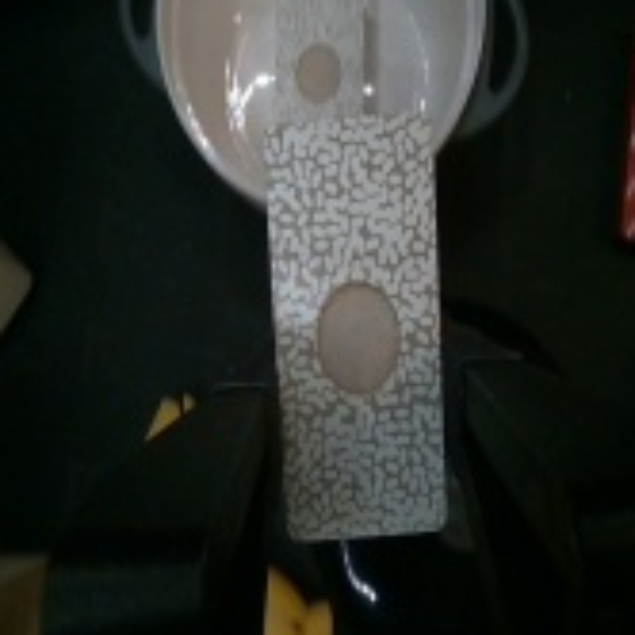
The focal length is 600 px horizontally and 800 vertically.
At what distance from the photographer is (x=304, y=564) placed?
0.821 ft

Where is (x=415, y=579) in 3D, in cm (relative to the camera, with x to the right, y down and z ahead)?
(3.9, 7.8, 24.2)

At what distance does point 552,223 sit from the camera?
0.269 metres

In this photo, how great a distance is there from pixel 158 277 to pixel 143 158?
0.044 meters

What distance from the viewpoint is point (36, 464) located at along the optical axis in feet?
0.896

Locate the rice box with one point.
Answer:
(353, 334)

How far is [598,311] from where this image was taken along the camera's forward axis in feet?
0.869

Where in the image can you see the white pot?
(334, 5)

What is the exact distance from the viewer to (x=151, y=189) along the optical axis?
0.921 ft

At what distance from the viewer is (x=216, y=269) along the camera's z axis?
276 mm

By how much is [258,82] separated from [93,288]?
0.338 feet

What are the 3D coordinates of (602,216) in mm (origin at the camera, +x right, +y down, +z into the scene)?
(131, -35, 268)

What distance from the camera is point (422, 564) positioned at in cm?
24.2

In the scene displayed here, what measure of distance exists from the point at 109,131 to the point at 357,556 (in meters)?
0.184

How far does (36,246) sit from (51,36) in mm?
79

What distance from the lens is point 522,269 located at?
0.268m
